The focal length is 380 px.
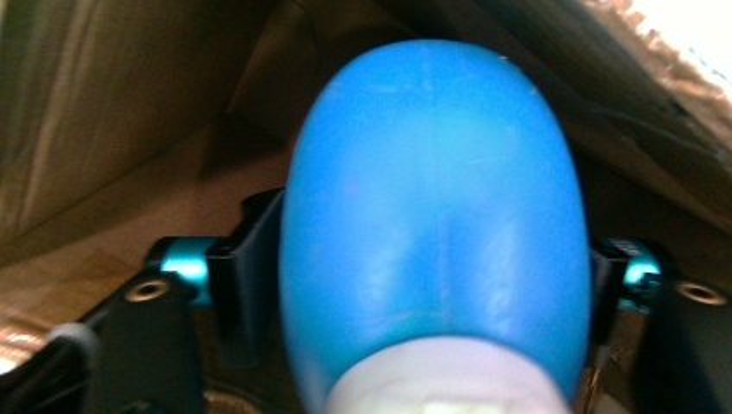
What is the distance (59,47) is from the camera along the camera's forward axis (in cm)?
5.8

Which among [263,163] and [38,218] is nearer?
[38,218]

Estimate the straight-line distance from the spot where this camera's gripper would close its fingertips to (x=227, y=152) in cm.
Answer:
9.6

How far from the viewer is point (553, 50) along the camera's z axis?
72 millimetres

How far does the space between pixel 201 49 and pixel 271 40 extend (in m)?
0.082

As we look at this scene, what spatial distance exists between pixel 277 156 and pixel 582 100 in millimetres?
157

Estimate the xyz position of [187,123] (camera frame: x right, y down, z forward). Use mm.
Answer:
(-71, -33, 147)

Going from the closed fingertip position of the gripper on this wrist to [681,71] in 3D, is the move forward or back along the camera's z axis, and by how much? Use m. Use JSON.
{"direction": "back", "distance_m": 0.064}

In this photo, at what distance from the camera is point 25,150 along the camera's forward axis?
6.3 cm

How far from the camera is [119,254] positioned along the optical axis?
0.089m

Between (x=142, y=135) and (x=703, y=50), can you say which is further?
(x=142, y=135)

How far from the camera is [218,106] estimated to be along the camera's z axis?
0.184 meters

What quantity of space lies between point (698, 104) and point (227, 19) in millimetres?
133

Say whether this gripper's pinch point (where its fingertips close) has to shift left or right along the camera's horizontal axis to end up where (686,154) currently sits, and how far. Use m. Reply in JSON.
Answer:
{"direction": "right", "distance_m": 0.050}

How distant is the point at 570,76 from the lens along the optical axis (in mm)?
78

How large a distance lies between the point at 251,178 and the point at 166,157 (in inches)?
1.49

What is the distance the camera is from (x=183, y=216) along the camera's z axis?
0.381 feet

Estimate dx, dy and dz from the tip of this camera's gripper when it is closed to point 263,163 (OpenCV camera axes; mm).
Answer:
(-60, -29, 72)

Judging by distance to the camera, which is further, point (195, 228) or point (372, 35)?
point (372, 35)

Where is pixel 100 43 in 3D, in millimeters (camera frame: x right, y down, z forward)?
(-48, -30, 68)

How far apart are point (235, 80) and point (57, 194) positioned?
0.126m

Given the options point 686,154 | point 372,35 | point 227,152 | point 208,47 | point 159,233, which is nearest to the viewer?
point 686,154

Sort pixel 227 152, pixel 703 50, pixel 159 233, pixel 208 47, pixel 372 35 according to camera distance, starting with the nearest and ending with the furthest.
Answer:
pixel 703 50 < pixel 159 233 < pixel 208 47 < pixel 227 152 < pixel 372 35

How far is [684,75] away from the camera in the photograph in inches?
1.97

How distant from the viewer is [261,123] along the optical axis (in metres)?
0.211

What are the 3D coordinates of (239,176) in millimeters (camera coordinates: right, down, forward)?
(-54, -13, 160)
